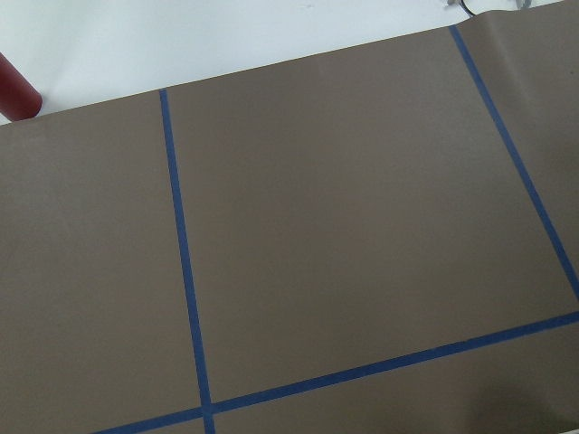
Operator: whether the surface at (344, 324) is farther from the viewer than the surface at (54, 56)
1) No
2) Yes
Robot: 1
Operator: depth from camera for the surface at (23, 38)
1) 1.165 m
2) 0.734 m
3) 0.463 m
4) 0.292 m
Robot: 2
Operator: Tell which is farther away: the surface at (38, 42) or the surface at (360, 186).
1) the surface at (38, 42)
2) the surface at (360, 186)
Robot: 1
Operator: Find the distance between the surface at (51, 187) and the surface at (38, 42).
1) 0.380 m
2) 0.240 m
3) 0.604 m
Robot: 1
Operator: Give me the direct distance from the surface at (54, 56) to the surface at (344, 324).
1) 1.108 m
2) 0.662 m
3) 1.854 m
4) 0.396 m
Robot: 2
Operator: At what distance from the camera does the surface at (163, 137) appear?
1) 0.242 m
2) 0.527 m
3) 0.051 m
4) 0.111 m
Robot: 2
